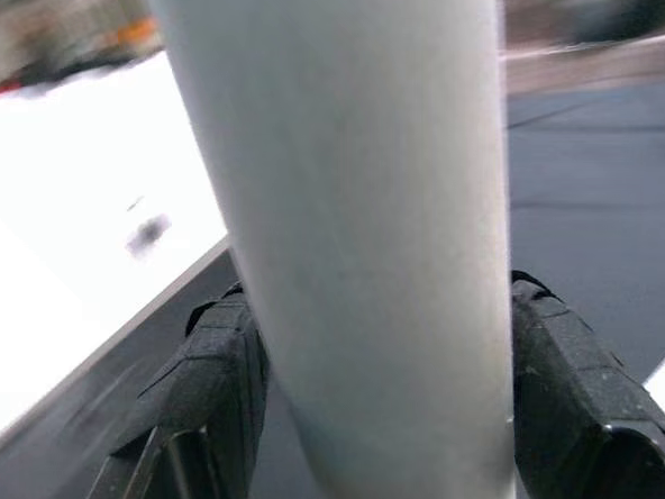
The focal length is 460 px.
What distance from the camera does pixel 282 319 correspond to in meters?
0.064

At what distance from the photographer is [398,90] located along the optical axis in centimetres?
5.0

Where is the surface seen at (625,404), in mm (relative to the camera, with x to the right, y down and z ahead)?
(38, 20, 59)

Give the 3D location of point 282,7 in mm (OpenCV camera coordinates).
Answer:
(-5, -25, 47)

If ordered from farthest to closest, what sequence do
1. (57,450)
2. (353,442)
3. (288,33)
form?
(57,450), (353,442), (288,33)

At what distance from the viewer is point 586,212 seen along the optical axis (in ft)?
1.312

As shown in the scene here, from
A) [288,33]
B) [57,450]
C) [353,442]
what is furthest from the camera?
[57,450]

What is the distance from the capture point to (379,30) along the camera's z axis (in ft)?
0.157

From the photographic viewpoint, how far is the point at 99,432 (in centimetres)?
28.3

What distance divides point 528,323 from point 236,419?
0.159 feet

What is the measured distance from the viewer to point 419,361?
0.060 metres

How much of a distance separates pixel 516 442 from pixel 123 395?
0.292 metres

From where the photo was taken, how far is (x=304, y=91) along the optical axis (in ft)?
0.164

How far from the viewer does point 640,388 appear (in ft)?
0.209

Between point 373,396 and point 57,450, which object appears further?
point 57,450

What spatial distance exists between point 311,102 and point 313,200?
0.036ft

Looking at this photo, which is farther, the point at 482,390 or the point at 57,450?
the point at 57,450

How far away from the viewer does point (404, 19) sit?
48 millimetres

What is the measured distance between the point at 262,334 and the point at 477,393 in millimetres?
33

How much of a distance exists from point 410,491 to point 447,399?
0.060 ft

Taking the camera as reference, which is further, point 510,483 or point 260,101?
point 510,483

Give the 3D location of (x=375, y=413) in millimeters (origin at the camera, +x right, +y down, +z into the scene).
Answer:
(6, 23, 65)
